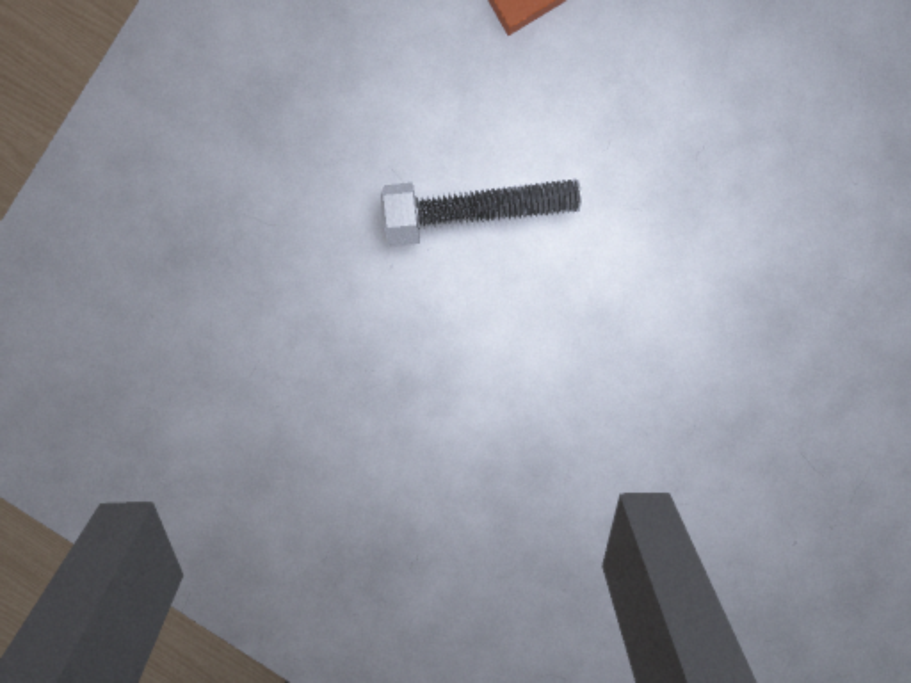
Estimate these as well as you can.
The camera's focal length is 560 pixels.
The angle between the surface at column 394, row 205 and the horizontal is 2 degrees.
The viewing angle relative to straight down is 4 degrees.
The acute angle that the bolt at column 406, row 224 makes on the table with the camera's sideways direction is 6 degrees.
